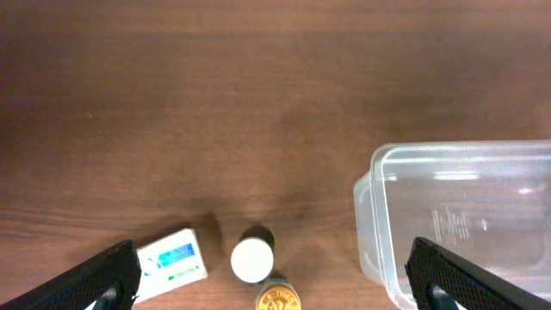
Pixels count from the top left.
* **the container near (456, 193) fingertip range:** 320 millimeters
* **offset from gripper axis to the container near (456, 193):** 216 millimeters right / 114 millimeters down
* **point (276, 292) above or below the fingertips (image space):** below
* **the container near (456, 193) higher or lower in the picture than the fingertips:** higher
